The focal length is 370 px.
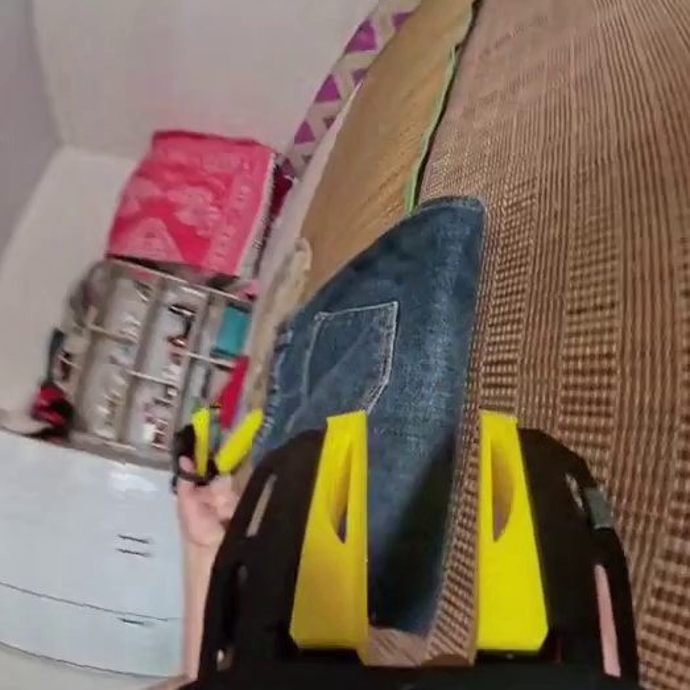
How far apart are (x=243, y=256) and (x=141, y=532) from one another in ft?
7.683

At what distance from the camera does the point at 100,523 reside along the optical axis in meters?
2.450

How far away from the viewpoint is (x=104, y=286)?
10.354 feet

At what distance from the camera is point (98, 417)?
3082 mm

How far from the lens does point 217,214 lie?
3.105 meters

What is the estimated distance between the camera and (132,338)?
3260 millimetres

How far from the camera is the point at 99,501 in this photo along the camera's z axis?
246.8cm

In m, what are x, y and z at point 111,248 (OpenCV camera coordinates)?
(-2.036, -0.892, 2.997)

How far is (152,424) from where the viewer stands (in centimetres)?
329.3

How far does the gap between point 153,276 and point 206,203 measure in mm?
792

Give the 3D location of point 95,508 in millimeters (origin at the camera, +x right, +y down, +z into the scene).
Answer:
(-1998, 1119, 2448)

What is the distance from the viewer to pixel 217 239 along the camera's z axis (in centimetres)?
310.5

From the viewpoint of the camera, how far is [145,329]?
3317 millimetres

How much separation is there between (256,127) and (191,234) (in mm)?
1015

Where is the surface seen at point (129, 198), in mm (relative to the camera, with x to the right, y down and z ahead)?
(-1909, -1325, 3014)
